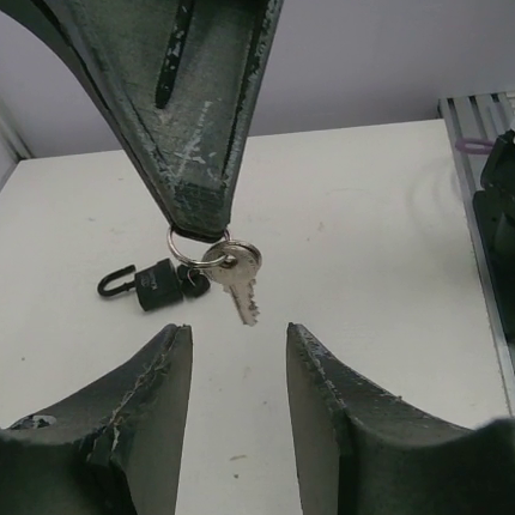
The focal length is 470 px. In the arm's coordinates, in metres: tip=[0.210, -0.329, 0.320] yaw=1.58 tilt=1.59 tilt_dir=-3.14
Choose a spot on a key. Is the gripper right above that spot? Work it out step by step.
Key: at (237, 273)
Going straight down, the gripper lands at: (236, 335)
Offset right in the picture ≈ 0.008 m
Offset up in the picture ≈ -0.003 m
Picture right, in the arm's axes = (cos(yaw), sin(yaw)) = (cos(1.58), sin(1.58)) = (-0.009, 1.000)
Picture up, in the arm's axes = (-sin(yaw), cos(yaw)) = (-1.000, -0.009)
Move = offset right × picture right + offset up × picture up = 0.008 × (-0.009, 1.000) + (-0.003) × (-1.000, -0.009) = (0.003, 0.008) m
Target = tip + move = (0.210, -0.329) + (0.003, 0.008) = (0.213, -0.321) m
Distance to move = √(0.003² + 0.008²) = 0.009 m
Lined up (within 0.02 m)? 0.009 < 0.02, so yes
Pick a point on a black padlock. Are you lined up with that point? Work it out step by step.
Black padlock: at (157, 283)
Going straight down, the gripper lands at: (236, 335)
Offset right in the picture ≈ -0.156 m
Offset up in the picture ≈ 0.267 m
Picture right, in the arm's axes = (cos(yaw), sin(yaw)) = (cos(1.58), sin(1.58)) = (-0.009, 1.000)
Picture up, in the arm's axes = (-sin(yaw), cos(yaw)) = (-1.000, -0.009)
Move = offset right × picture right + offset up × picture up = -0.156 × (-0.009, 1.000) + 0.267 × (-1.000, -0.009) = (-0.266, -0.158) m
Target = tip + move = (0.210, -0.329) + (-0.266, -0.158) = (-0.056, -0.487) m
Distance to move = √((-0.266)² + (-0.158)²) = 0.309 m
Lined up (within 0.02 m)? 0.309 ≥ 0.02, so no
